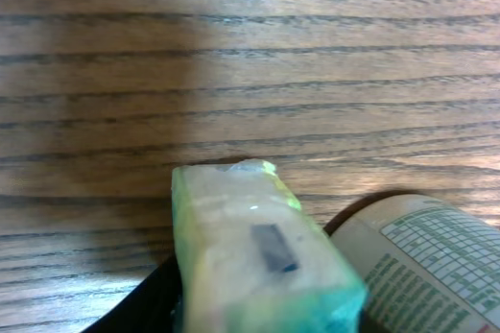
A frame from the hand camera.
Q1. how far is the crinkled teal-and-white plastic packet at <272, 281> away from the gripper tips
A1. 0.036 meters

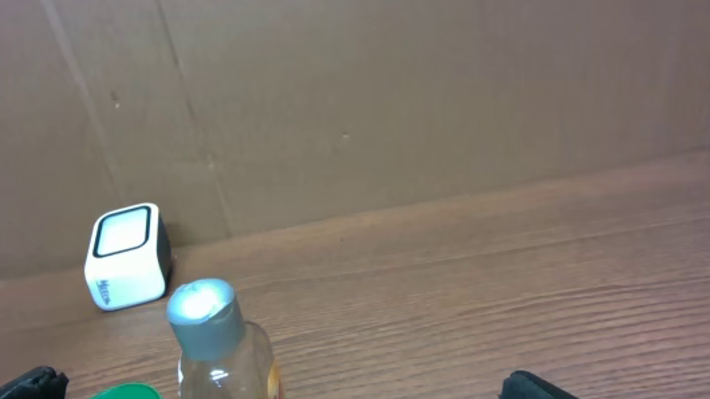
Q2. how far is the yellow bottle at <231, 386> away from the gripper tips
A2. 0.107 meters

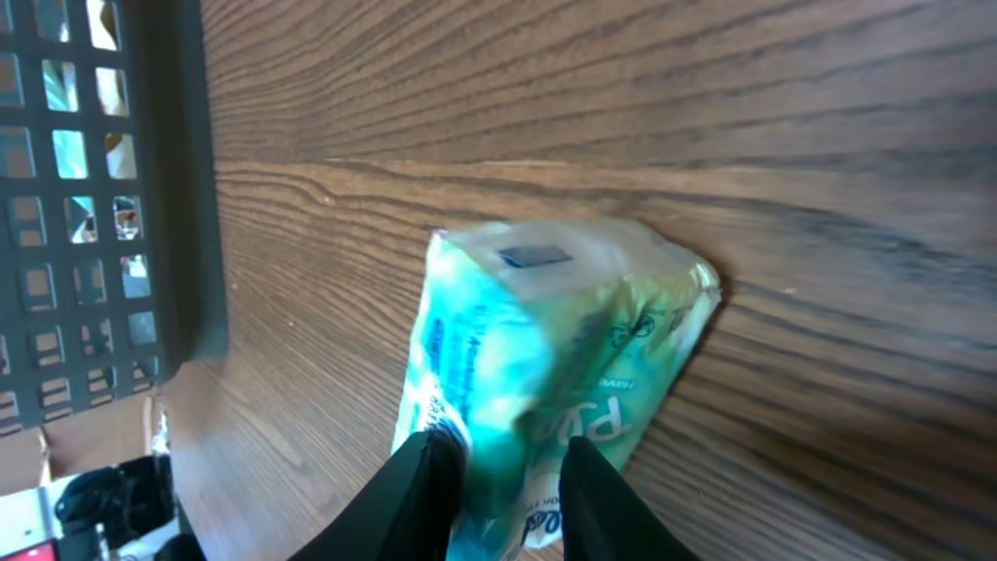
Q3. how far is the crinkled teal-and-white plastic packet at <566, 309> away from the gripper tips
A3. 0.037 meters

